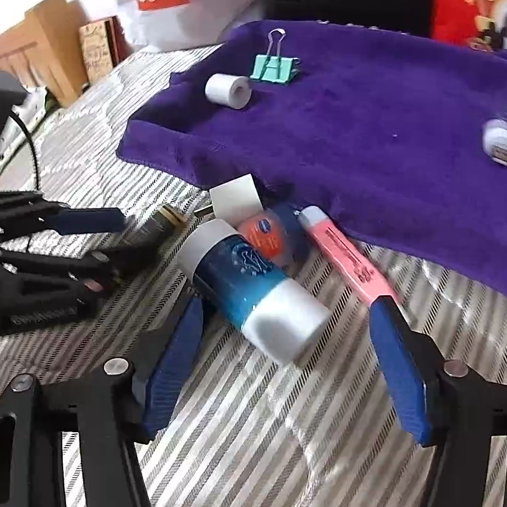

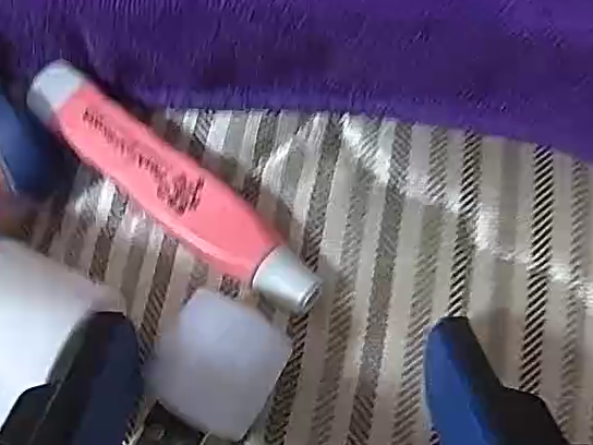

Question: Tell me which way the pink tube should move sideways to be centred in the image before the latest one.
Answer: left

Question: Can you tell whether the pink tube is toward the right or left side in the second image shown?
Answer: left

